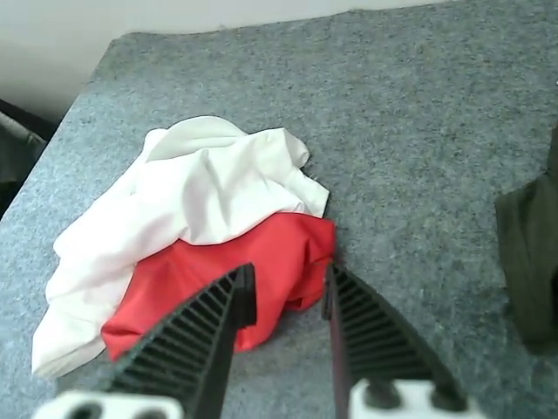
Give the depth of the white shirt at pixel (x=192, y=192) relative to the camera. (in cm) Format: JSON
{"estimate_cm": 31.2}

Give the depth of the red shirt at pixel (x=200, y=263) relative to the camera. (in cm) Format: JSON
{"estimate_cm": 30.4}

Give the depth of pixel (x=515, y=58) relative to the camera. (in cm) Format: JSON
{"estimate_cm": 38.3}

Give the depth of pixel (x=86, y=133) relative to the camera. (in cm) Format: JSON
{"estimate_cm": 50.2}

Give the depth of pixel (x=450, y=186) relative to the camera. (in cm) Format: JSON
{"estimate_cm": 33.1}

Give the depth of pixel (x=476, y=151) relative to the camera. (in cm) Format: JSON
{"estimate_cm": 34.1}

